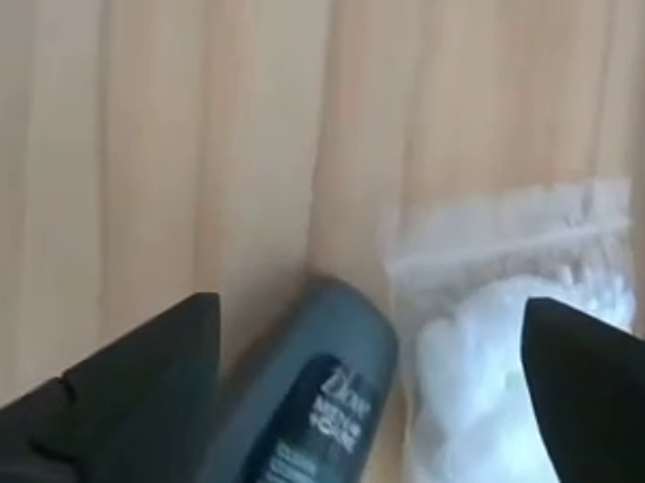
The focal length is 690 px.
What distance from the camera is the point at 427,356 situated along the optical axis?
191 mm

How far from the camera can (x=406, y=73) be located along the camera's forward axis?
0.613 ft

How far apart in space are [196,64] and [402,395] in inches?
4.23

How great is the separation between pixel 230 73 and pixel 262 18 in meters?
0.016

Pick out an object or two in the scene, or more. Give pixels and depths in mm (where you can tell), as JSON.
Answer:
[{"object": "white crinkly packet", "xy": [516, 346]}, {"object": "grey oval stick", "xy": [295, 433], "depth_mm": 157}]

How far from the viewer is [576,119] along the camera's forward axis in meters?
0.214

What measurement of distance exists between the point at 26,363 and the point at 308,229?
2.94 inches

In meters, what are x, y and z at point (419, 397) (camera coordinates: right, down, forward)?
(0.027, 0.043, 0.195)

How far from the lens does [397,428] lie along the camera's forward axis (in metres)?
0.203

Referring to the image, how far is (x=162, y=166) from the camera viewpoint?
0.163 metres

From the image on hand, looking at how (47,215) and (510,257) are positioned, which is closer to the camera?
(47,215)

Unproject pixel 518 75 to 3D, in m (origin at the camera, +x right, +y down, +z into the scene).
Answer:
(0.058, -0.050, 0.202)

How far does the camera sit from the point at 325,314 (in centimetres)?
16.7

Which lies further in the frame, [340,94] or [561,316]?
[340,94]

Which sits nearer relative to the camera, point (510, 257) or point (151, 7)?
point (151, 7)

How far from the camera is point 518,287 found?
202 mm

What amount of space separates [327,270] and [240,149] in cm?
4.0

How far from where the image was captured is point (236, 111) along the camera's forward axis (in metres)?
0.169
